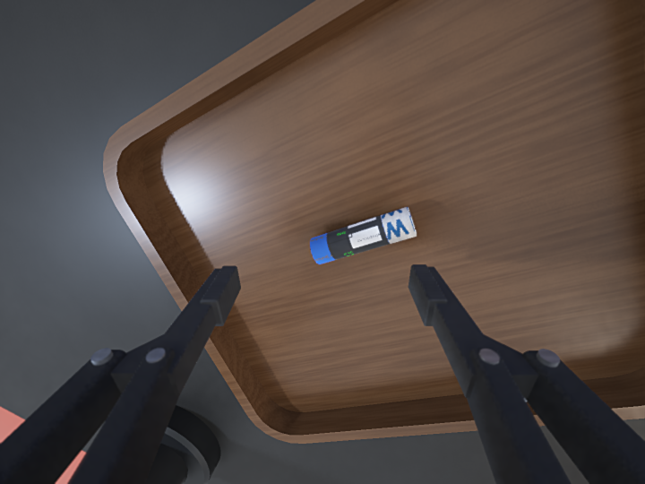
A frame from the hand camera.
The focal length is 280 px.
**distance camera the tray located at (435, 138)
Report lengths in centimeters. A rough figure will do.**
12

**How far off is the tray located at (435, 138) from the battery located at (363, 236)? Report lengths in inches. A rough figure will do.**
2

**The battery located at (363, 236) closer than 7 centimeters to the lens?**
No

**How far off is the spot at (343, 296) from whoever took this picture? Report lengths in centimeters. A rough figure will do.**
16

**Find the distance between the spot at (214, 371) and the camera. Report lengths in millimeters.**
209

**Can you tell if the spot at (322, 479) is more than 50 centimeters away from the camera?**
No

